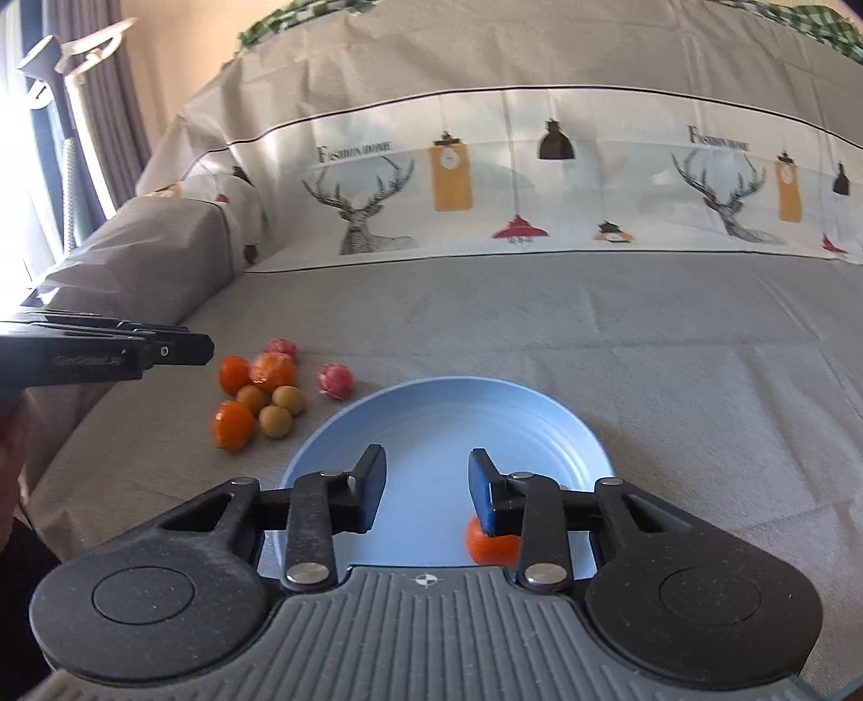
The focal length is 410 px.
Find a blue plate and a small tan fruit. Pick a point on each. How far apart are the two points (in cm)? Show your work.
Blue plate: at (426, 424), depth ≈ 29.0 cm
Small tan fruit: at (276, 422), depth ≈ 30.0 cm
Difference across the image ≈ 11.8 cm
Depth difference = 30.0 − 29.0 = 1.0 cm
Total distance = √(difference across the image² + depth difference²) = √(11.8² + 1.0²) = 11.8 cm
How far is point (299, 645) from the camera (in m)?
0.041
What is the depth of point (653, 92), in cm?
45.1
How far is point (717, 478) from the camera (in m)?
0.208
